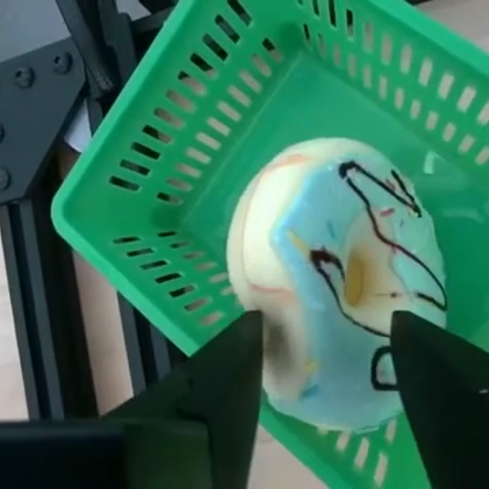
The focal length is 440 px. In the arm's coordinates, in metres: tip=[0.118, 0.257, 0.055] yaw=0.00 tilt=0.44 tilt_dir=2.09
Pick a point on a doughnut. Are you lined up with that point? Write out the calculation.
Doughnut: at (337, 264)
Where the gripper would land: (325, 325)
Offset right in the picture ≈ 0.003 m
Offset up in the picture ≈ 0.016 m
Picture right, in the arm's axes = (cos(yaw), sin(yaw)) = (cos(0.00), sin(0.00)) = (1.000, 0.000)
Picture up, in the arm's axes = (-sin(yaw), cos(yaw)) = (0.000, 1.000)
Move = offset right · picture right + offset up · picture up = 0.003 · (1.000, 0.000) + 0.016 · (0.000, 1.000) = (0.003, 0.016) m
New position = tip + move = (0.118, 0.257) + (0.003, 0.016) = (0.121, 0.273) m
Distance to move = √(0.003² + 0.016²) = 0.016 m
Lined up (within 0.02 m)? 0.016 < 0.02, so yes
